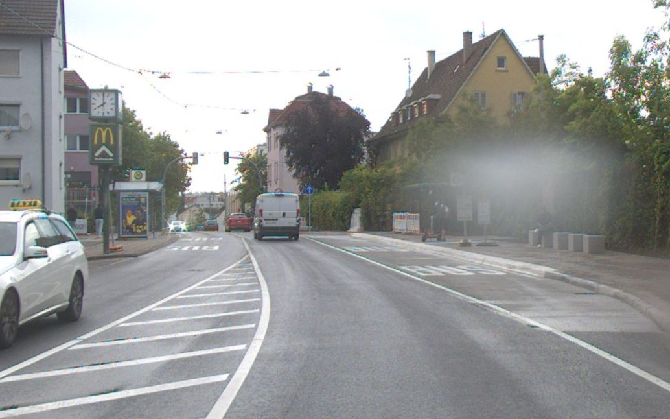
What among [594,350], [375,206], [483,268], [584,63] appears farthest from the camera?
[375,206]

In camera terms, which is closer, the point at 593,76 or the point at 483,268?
the point at 483,268

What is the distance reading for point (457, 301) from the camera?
56.0 feet

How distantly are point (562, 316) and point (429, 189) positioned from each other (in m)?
42.6

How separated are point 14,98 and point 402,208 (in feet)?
76.0

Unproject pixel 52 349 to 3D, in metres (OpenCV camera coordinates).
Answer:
(-3.05, 1.45, 11.69)

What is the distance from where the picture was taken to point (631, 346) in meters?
11.1

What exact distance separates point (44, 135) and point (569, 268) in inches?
1476

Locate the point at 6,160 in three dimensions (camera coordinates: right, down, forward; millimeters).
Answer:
(-16627, -2386, 54748)

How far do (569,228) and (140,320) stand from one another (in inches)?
1051

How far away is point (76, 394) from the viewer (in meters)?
9.09

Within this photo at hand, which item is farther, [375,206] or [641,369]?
[375,206]

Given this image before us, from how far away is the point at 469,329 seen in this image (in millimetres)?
13095

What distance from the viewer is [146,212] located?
51054 millimetres

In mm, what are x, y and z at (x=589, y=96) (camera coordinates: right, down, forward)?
(8419, -3534, 33965)

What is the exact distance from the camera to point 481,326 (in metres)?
13.5

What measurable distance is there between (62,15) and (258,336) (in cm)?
5364

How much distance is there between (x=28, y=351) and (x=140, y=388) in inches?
117

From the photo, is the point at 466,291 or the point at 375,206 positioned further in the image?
the point at 375,206

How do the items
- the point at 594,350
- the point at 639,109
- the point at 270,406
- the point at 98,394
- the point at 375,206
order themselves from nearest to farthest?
1. the point at 270,406
2. the point at 98,394
3. the point at 594,350
4. the point at 639,109
5. the point at 375,206

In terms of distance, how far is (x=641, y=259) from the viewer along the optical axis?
1033 inches

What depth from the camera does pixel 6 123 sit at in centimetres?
5500

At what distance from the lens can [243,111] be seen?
202 ft
